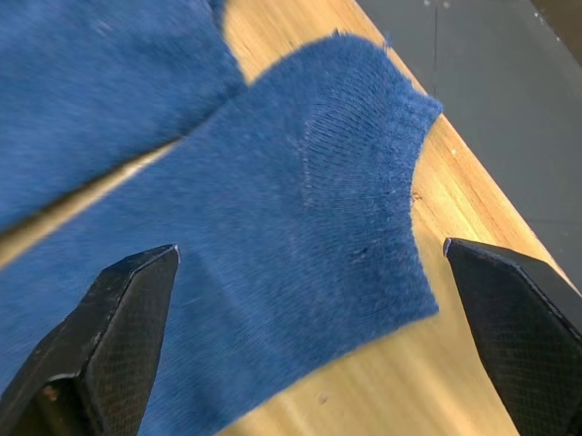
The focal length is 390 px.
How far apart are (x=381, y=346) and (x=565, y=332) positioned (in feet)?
0.19

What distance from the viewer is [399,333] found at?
11.4 cm

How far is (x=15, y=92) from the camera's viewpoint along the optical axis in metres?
0.12

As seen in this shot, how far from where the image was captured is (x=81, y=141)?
0.12 m

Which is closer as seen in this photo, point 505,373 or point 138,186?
point 505,373

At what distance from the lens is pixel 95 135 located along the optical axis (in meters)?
0.12

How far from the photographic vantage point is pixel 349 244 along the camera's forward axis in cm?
11.3

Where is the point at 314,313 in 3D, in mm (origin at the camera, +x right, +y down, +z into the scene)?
(7, 27, 109)

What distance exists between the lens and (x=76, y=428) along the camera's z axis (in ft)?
0.19

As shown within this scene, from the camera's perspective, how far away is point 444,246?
108mm

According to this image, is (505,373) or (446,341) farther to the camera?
(446,341)

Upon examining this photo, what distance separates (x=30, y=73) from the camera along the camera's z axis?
11.7 cm

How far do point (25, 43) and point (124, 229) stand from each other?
0.07m

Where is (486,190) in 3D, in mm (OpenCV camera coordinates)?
(64, -9, 128)

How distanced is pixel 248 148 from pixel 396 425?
0.09 m

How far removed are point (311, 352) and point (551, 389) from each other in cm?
5.8

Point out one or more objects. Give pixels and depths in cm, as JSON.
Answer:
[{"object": "blue sock", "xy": [260, 274], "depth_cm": 11.1}]
